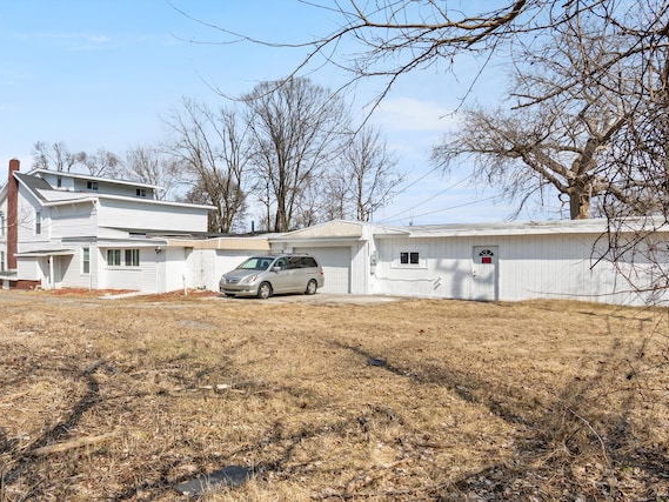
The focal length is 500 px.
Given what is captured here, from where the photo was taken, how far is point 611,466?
12.0ft

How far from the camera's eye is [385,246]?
1961 centimetres

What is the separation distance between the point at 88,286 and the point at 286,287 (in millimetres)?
10575

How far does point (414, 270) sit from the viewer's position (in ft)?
61.6

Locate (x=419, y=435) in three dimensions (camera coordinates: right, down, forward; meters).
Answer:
(0.73, 1.59, 4.28)

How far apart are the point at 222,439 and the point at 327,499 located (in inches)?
52.1

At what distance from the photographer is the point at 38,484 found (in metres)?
3.19

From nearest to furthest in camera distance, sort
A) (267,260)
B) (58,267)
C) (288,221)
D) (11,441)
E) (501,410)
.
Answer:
(11,441) → (501,410) → (267,260) → (58,267) → (288,221)

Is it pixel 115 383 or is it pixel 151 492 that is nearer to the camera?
pixel 151 492

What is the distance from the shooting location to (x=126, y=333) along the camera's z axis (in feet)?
28.9

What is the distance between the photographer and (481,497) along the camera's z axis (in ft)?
10.5

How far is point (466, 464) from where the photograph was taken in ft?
12.2

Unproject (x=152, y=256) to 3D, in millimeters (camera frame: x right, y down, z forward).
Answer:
(-7738, 249, 20926)

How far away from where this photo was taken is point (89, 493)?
3158 millimetres

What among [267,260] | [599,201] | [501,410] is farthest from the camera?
[267,260]

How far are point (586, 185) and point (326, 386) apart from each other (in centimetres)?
371

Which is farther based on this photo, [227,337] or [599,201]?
[227,337]

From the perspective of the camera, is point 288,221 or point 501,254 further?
point 288,221

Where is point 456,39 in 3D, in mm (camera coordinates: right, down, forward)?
(586, -1016, 2395)

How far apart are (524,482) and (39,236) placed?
94.7 ft

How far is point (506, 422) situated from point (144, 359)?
4.82m

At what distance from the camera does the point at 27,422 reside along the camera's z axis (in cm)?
421

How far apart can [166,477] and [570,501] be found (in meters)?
2.66
